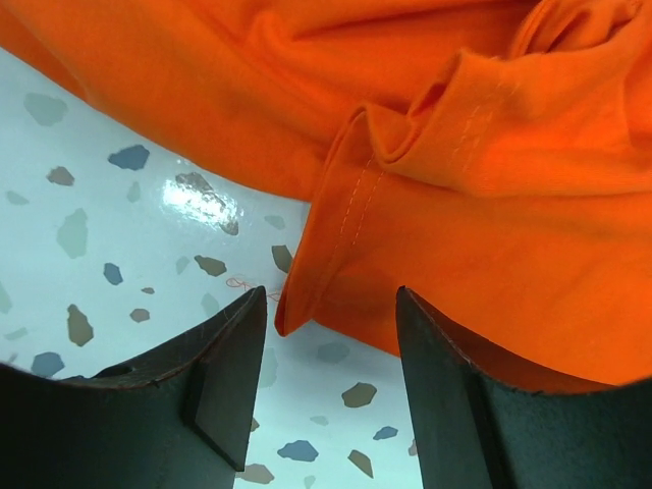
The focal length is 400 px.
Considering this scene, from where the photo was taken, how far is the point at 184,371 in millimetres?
74

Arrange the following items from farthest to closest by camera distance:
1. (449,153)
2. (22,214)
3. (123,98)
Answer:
(22,214)
(123,98)
(449,153)

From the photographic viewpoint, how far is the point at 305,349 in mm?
174

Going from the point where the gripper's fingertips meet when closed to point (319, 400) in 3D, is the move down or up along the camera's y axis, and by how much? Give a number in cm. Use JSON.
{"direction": "down", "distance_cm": 5.0}

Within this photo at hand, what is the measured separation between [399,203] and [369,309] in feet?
0.150

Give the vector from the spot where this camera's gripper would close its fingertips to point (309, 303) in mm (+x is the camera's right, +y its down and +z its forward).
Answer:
(-8, 2, 6)

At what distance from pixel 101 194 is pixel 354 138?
4.03 inches

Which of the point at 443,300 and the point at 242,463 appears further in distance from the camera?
the point at 443,300

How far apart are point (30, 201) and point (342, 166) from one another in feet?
0.413

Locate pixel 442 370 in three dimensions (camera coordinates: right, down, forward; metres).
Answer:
(0.024, 0.026, 0.087)

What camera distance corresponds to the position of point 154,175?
15.4 centimetres

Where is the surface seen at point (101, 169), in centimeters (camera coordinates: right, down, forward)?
(-9.0, -3.1, 15.4)

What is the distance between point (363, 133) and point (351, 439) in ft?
0.455

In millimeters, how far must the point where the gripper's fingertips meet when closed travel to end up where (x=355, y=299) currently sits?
14

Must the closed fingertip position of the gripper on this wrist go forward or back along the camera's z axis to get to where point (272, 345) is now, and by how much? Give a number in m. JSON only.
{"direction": "forward", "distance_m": 0.024}

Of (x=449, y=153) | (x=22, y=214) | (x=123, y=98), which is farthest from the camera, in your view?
(x=22, y=214)

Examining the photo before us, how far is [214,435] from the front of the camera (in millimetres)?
86

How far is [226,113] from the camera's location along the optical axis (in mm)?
140

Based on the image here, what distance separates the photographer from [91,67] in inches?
5.16

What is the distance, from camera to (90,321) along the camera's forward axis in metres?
0.172

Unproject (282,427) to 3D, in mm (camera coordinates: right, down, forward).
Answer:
(-24, 82, 185)

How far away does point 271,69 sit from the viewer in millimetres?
138

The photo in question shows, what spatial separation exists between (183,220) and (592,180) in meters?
0.146

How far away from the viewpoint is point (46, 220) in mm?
159

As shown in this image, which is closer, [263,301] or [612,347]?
[263,301]
